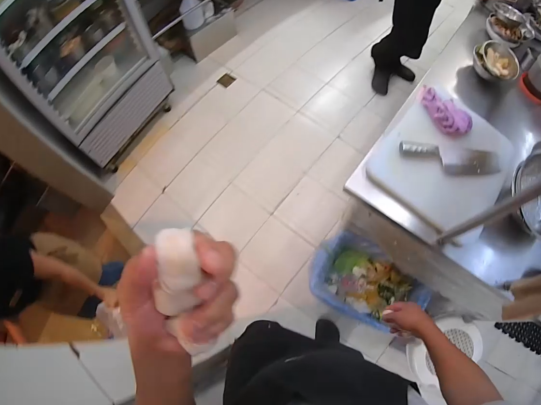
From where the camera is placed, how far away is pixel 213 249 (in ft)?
0.697

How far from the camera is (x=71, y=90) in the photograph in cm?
123.5

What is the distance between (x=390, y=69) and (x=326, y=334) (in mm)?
1637

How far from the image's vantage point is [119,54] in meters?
1.327

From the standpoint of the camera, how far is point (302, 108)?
1761 millimetres

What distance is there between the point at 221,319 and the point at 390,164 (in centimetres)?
58.8

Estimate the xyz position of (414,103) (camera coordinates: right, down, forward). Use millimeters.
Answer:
(398, -280, 730)

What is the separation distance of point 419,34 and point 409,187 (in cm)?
109.3

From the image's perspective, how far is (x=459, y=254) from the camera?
63.2cm

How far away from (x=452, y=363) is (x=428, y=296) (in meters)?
0.629

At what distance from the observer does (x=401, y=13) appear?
3.949 feet

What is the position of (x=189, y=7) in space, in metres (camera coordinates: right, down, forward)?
(-0.572, -1.188, 1.519)

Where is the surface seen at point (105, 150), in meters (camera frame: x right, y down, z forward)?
(-0.964, -0.277, 1.501)

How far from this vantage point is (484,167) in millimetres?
653

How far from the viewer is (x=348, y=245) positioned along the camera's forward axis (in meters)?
1.099

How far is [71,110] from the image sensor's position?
1.238m

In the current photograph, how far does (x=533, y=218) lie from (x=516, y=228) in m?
0.065

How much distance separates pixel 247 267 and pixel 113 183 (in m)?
0.989
